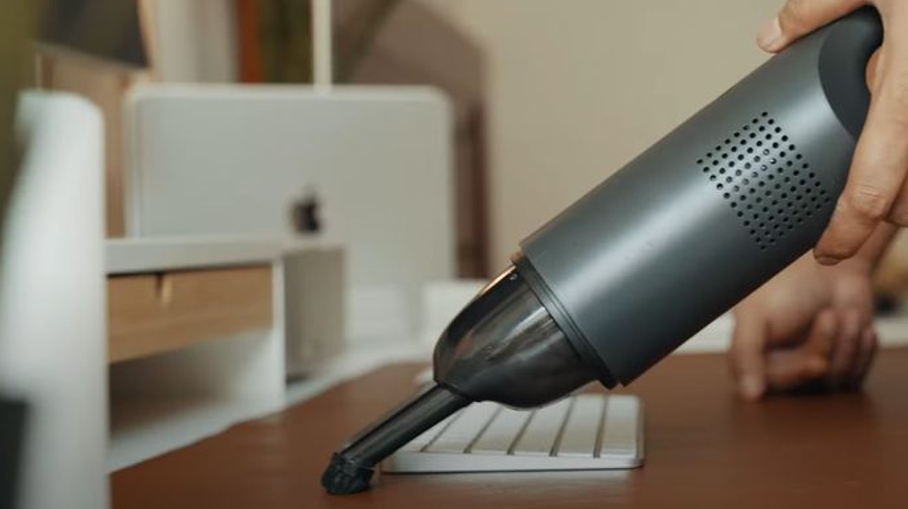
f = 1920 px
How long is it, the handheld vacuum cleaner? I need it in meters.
0.310m.

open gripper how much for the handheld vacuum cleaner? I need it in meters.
0.075m.

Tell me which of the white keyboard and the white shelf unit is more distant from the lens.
The white shelf unit.

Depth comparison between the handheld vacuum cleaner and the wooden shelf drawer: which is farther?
The wooden shelf drawer.

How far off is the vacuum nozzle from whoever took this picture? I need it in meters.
0.848m.

